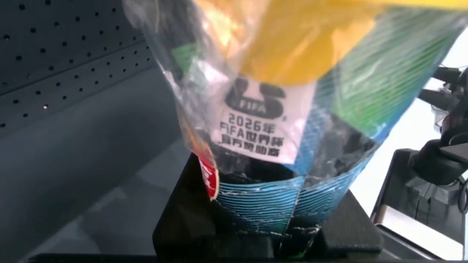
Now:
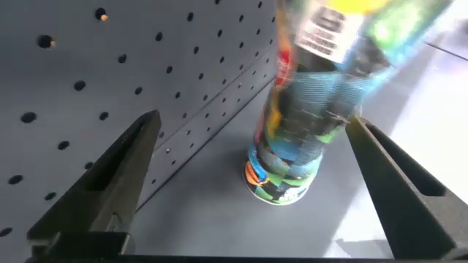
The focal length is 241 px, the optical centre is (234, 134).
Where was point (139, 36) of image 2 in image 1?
out of view
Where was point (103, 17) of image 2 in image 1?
out of view
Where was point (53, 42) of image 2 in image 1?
out of view
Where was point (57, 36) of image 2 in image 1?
out of view
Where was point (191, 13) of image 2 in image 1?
out of view
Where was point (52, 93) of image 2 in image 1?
out of view
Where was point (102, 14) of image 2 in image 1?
out of view
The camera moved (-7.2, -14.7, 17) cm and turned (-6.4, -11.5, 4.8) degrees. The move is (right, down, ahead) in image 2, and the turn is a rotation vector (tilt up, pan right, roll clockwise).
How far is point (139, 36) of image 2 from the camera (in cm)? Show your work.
In image 1: out of view, so can't triangulate
Depth ~ 12.4 cm
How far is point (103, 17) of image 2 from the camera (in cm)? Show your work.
In image 1: out of view, so can't triangulate
Depth ~ 10.5 cm
